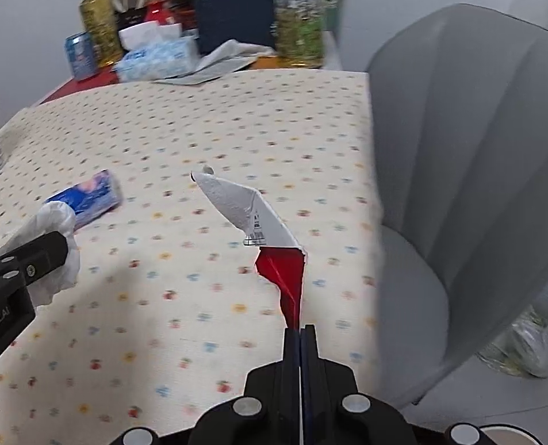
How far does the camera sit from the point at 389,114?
594 mm

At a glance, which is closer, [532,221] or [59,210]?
[59,210]

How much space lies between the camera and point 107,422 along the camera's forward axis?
17.0cm

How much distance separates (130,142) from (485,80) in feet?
1.741

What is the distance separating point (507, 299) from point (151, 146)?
1.586 feet

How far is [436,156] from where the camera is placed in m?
0.562

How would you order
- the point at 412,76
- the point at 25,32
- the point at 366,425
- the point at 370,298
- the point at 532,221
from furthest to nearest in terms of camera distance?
the point at 25,32 > the point at 412,76 > the point at 532,221 > the point at 370,298 > the point at 366,425

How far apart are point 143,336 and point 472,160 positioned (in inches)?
20.80

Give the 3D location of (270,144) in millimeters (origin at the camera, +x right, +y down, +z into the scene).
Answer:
(-4, -86, 382)

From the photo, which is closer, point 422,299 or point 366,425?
point 366,425

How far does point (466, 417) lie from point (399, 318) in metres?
0.535

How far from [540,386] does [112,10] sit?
5.269 ft

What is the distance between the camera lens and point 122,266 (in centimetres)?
26.3

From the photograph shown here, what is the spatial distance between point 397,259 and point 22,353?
603 mm

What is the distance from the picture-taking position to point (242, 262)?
0.259 metres

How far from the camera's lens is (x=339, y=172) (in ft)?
1.105

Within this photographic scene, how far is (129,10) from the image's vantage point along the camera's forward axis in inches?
29.26

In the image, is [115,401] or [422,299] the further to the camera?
[422,299]

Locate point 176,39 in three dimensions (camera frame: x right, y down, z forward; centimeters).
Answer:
(-17.9, -33.1, 56.1)

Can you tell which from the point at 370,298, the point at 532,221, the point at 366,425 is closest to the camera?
the point at 366,425

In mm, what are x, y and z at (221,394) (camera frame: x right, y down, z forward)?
(-32, 98, 185)

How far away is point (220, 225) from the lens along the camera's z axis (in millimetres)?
290

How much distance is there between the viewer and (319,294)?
233 mm
